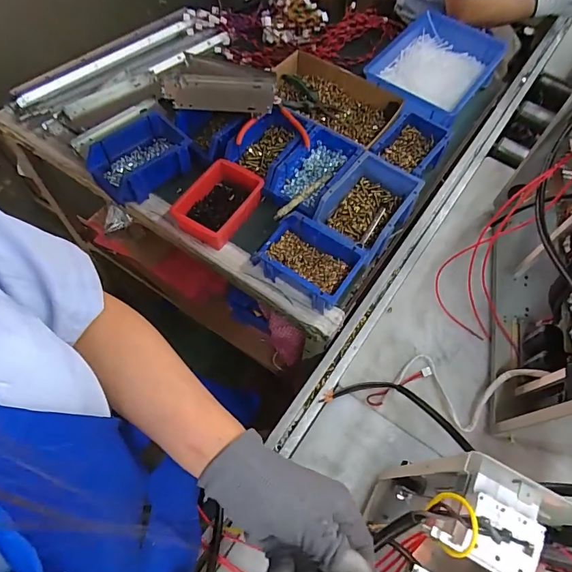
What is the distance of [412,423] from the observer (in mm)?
584

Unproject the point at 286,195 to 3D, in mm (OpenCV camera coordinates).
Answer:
(3, -159, 716)

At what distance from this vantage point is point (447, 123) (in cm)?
76.6

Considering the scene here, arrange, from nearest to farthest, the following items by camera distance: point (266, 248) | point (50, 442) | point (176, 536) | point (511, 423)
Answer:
point (50, 442) < point (176, 536) < point (511, 423) < point (266, 248)

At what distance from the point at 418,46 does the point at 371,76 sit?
172 millimetres

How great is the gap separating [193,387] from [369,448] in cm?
35.6

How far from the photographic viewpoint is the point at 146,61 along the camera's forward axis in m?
0.896

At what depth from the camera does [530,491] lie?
279 mm

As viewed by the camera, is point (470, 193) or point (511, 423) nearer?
point (511, 423)

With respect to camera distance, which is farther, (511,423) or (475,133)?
(475,133)

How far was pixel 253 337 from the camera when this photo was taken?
1.002m

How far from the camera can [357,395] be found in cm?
60.9

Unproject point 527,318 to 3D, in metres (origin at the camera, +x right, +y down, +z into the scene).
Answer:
(0.405, 0.055, 0.654)

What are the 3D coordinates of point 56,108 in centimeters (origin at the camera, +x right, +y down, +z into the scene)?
(-42.8, -33.2, 78.9)

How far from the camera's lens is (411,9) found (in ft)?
4.002

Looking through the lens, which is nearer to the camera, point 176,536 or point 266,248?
point 176,536

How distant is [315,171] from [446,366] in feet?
1.337

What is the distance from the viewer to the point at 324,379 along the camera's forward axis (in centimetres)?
63.1

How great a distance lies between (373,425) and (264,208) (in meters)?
0.404

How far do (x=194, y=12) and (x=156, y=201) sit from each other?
48.2 centimetres

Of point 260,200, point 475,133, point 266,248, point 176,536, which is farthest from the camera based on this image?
point 475,133

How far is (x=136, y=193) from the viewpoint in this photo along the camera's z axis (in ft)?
2.291

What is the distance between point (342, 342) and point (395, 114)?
43.9 centimetres
